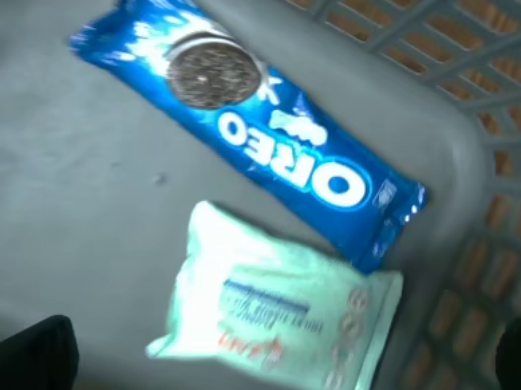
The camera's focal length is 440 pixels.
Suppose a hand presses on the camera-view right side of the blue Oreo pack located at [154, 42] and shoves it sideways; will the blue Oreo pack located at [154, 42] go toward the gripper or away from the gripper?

away from the gripper

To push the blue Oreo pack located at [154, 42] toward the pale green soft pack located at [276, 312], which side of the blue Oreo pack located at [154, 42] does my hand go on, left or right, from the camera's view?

left

